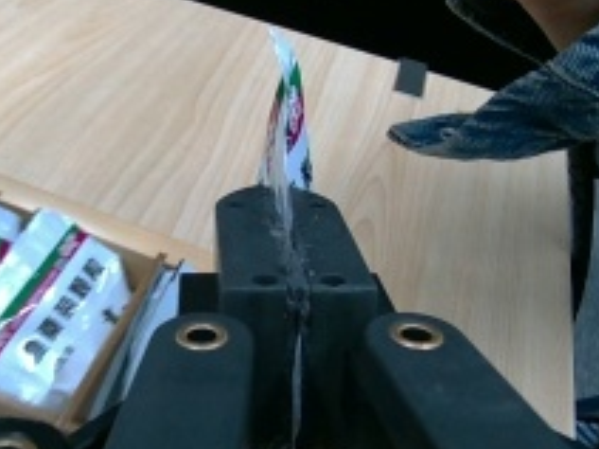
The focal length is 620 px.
Along the camera's optical axis, how much farther is the spot at pixel (100,92) than the spot at pixel (41,296)?
198 millimeters

What's the distance to the spot at pixel (106,55) from the camera position?
426 millimeters

Tell me the distance from the camera to the spot at pixel (563,169).
438 millimeters

What distance is the spot at pixel (540,248) from the camera at?
379 millimeters

How far off is the spot at pixel (506,183) from whoever took this picture?
414 millimeters

Distance from the spot at pixel (100,92) to the spot at pixel (540,248)?
289 millimeters

The spot at pixel (24,89): less than 210 millimeters from camera? True or false?
false

